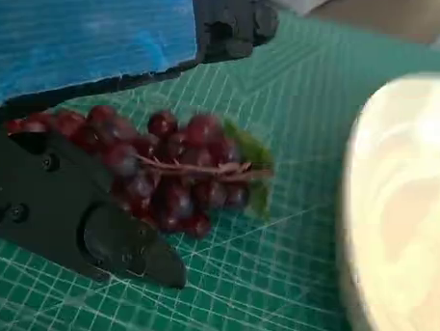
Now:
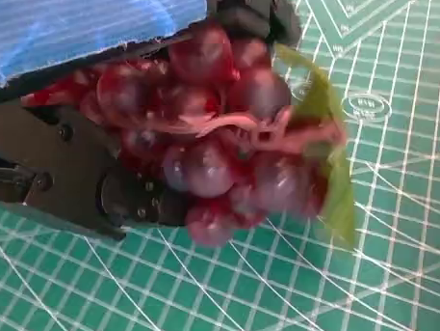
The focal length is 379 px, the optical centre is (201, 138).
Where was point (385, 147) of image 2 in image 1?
hidden
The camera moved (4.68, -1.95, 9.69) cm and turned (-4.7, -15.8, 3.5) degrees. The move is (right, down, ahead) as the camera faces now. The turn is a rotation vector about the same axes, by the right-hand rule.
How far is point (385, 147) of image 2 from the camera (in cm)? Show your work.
In image 1: hidden, so can't triangulate
Estimated depth ≈ 15.2 cm
